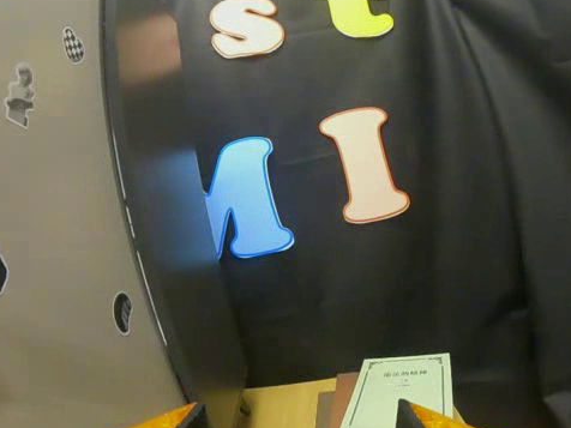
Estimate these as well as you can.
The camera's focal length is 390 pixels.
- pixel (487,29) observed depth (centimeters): 66
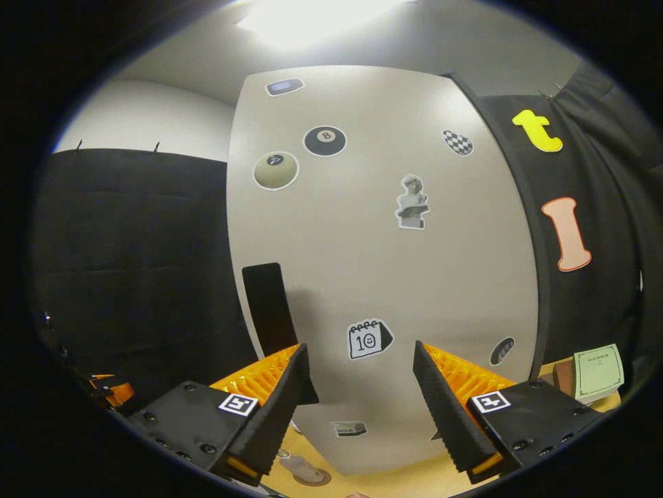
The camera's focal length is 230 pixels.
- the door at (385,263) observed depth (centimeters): 20
